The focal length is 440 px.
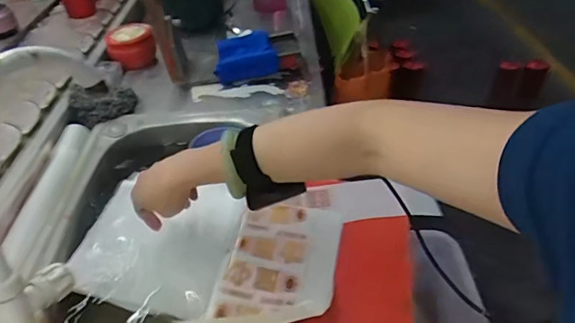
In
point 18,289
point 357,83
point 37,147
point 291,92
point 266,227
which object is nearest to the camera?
point 18,289

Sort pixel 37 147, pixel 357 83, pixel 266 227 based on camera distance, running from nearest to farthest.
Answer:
pixel 266 227
pixel 37 147
pixel 357 83

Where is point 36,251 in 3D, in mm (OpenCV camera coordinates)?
(-343, 122, 589)

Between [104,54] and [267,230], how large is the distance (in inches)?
24.24

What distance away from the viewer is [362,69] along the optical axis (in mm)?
1054

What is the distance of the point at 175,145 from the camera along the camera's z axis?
0.79m

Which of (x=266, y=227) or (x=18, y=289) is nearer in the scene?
(x=18, y=289)

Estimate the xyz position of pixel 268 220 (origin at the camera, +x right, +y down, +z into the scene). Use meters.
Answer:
(-0.026, 0.079, 0.589)

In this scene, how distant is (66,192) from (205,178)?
297mm

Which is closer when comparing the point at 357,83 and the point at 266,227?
the point at 266,227

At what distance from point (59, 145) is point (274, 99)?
386 mm

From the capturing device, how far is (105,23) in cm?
111.8

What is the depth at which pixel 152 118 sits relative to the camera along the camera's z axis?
81.1cm

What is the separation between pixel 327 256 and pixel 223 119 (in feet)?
1.23

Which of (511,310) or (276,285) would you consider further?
(511,310)

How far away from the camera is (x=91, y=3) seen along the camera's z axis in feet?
3.83

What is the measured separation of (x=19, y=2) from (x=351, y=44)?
3.180 ft

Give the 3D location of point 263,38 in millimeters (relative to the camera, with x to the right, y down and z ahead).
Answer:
(-53, -263, 942)

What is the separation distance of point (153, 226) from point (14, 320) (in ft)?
0.68

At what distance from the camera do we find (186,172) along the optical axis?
475 millimetres

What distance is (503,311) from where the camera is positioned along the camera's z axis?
1.07 m

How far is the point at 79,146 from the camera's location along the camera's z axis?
0.73m

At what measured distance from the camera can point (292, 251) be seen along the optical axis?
55.0 centimetres
